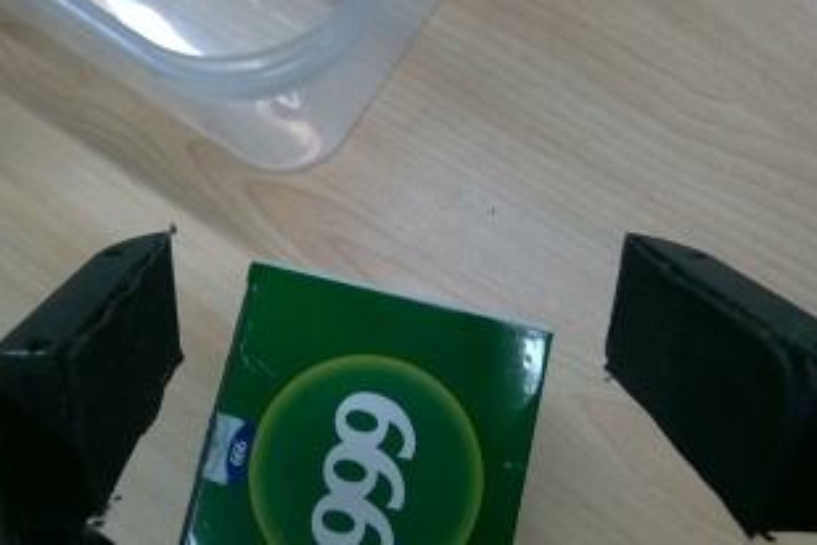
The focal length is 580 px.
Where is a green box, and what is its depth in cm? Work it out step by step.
Location: (374, 432)
Endpoints: (217, 401), (523, 471)
Size in the image = √((523 − 217)² + (471 − 401)²) = 314 px
Real size ≈ 7.3 cm
Depth = focal length × real size / size in the image = 580 × 7.3 / 314 = 13.5 cm
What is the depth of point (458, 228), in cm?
21.8
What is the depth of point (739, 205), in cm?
21.7
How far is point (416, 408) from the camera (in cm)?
13.4
